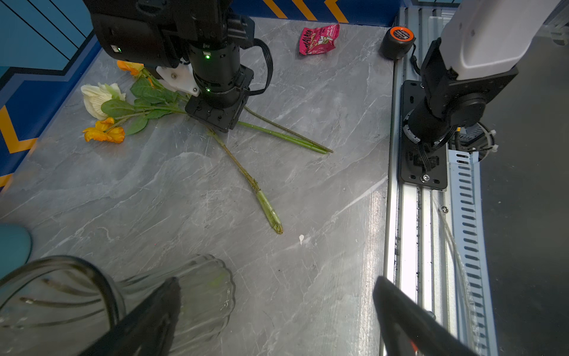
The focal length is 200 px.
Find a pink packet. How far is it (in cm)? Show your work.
Pixel: (317, 39)
Opposite edges: (299, 42), (336, 38)
Apparent span = √((336 - 299)² + (42 - 38)²) = 37 px
Actual span ≈ 7.9 cm
Distance from the camera = focal length · actual span / apparent span = 200 · 7.9 / 37 = 42.7 cm
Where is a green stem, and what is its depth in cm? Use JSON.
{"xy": [301, 142], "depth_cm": 36.2}
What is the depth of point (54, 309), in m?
0.130
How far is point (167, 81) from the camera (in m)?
0.284
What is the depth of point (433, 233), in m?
0.299
